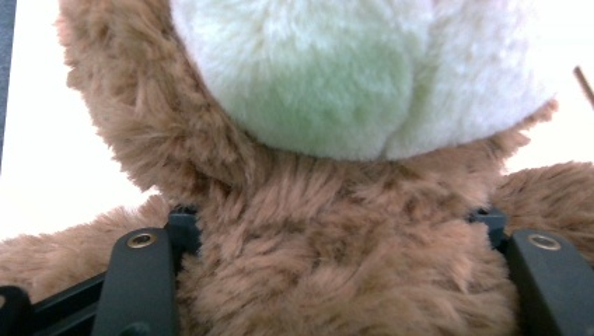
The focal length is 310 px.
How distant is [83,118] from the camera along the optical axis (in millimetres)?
157

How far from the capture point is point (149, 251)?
2.67 inches

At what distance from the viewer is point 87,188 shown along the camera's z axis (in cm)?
14.7

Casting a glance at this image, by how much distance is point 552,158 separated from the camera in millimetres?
145

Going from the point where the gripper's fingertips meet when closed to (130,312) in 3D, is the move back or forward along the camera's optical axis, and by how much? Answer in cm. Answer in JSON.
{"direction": "back", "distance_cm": 6.1}

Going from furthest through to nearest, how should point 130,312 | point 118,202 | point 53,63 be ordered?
point 53,63 > point 118,202 > point 130,312

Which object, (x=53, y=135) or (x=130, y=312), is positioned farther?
(x=53, y=135)

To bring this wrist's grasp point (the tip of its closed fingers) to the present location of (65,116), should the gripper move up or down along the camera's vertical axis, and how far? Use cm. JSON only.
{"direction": "up", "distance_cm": 3.4}

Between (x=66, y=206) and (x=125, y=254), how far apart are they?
0.108 metres

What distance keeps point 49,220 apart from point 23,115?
0.200ft

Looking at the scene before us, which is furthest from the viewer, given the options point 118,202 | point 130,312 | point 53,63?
point 53,63

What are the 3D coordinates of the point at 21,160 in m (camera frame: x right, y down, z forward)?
(-0.139, -0.004, 0.152)

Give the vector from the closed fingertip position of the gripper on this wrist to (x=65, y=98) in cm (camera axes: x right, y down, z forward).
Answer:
(-13.4, -4.5, 4.8)

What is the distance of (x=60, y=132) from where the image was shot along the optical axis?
0.156 m

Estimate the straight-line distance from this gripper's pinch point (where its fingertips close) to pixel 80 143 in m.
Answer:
0.128

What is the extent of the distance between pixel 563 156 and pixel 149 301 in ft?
0.602

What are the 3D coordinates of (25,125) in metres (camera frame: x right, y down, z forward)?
(-0.142, -0.022, 0.158)

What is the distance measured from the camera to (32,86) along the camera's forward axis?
164 millimetres

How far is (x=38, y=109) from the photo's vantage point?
0.160 m

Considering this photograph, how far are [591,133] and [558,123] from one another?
1.6 cm

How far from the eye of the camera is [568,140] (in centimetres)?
14.8

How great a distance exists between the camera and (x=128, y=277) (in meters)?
0.061

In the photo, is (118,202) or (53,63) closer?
(118,202)

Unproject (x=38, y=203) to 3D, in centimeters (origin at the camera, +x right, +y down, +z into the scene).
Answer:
(-12.5, 1.7, 14.6)

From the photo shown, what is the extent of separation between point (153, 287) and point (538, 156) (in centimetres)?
16.7

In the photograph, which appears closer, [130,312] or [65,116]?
[130,312]
